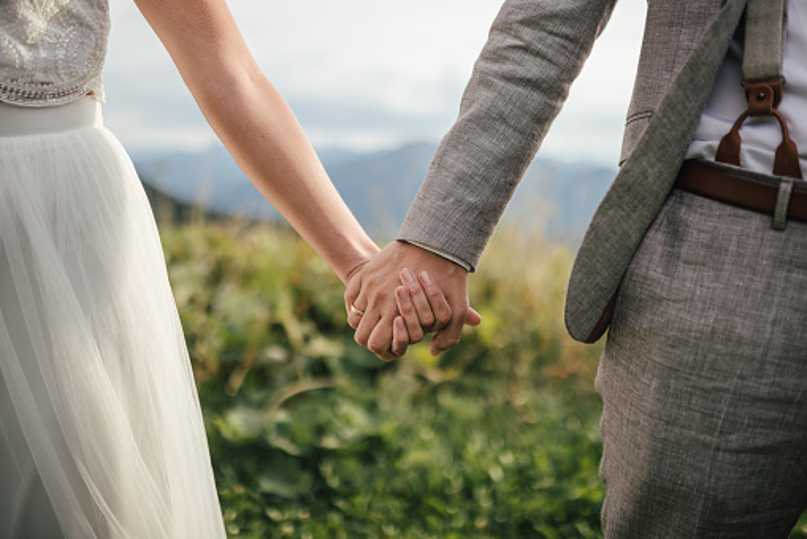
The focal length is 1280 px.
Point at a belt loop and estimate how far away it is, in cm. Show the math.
Position in the image: (782, 203)
Edge pixels: (779, 229), (787, 178)
Span in the image = √((787 - 779)² + (229 - 178)²) = 52 px
Physical span ≈ 6.0 cm
Depth = focal length · physical span / span in the image = 1280 · 6.0 / 52 = 147.7 cm
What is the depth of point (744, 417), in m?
1.527
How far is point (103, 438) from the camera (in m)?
1.542
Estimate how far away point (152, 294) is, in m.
1.631
